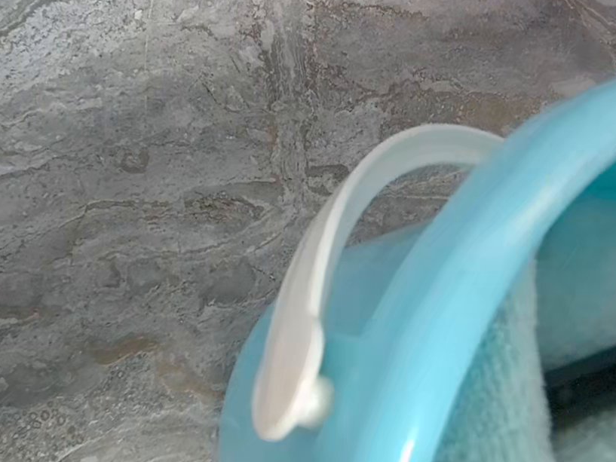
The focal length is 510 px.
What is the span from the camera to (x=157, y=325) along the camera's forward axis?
0.789 ft

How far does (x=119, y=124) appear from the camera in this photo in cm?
25.1

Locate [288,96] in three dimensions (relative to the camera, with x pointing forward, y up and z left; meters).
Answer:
(0.274, 0.065, 0.009)

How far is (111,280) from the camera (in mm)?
239

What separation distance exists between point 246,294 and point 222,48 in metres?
0.118

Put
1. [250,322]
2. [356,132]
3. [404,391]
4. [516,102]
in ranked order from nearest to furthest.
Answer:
1. [404,391]
2. [250,322]
3. [356,132]
4. [516,102]

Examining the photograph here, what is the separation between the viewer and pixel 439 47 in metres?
0.303

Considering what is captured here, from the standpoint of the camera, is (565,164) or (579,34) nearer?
(565,164)

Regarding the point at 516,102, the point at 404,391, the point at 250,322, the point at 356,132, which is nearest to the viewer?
the point at 404,391

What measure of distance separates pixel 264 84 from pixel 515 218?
21.8 centimetres

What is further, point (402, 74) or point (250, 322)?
point (402, 74)

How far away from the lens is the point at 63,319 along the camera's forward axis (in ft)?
0.764

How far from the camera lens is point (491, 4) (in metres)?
0.317

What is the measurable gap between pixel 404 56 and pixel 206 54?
0.111 m

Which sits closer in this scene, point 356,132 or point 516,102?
point 356,132

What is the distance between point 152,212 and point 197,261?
0.097 feet

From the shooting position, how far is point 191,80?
263 millimetres

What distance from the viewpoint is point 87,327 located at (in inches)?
9.22

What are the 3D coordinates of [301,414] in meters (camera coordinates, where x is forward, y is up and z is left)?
(0.080, -0.027, 0.001)

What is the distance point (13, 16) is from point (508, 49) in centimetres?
26.7

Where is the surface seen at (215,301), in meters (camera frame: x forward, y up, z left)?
(0.247, -0.032, 0.043)

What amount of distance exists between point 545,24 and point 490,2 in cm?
4.2

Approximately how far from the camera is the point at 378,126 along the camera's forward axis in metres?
0.284
